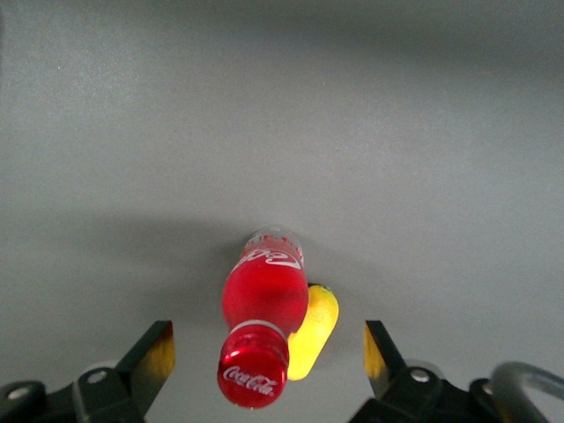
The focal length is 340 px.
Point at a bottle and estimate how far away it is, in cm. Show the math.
Location: (265, 291)
Opposite edges: (222, 305), (299, 327)
Span in the image = sqrt((299 - 222)^2 + (327 - 305)^2) = 80 px
Actual span ≈ 4.1 cm
Distance = focal length * actual span / span in the image = 340 * 4.1 / 80 = 17.4 cm
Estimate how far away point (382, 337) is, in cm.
12.2
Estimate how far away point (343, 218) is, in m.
0.297
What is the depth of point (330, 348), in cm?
31.2
